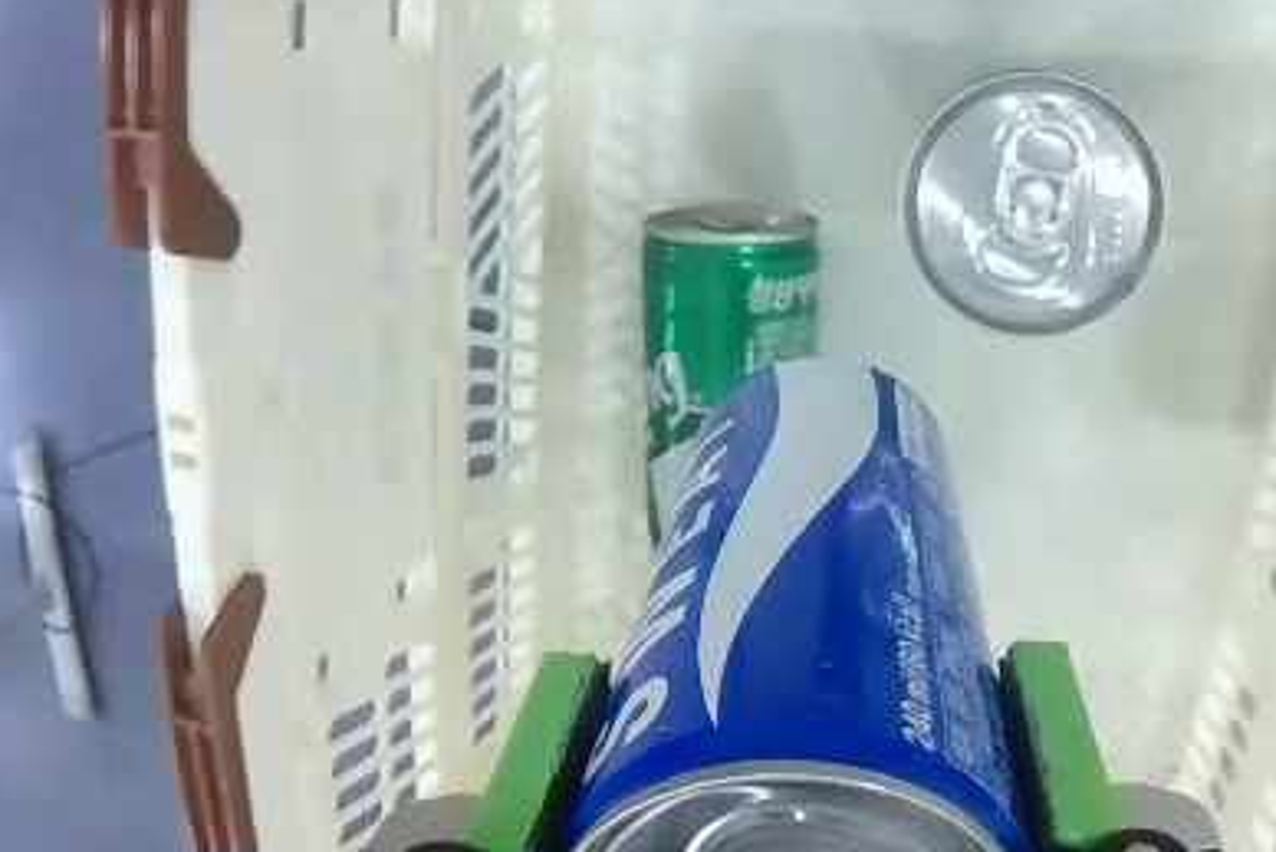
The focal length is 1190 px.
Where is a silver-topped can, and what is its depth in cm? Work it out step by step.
Position in the image: (1037, 202)
Edges: (1034, 74), (1034, 333)
Size in pixels = 333 - 74 = 259 px
Physical size ≈ 5.0 cm
Depth = focal length × physical size / size in pixels = 1190 × 5.0 / 259 = 23.0 cm
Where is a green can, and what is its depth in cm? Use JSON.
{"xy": [728, 327], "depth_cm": 32.5}
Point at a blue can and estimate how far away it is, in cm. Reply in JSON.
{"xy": [797, 682], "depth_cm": 11.1}
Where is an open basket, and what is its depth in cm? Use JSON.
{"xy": [175, 54], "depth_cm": 18.0}
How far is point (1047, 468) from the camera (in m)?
0.37
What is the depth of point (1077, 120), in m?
0.21
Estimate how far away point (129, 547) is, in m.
1.61
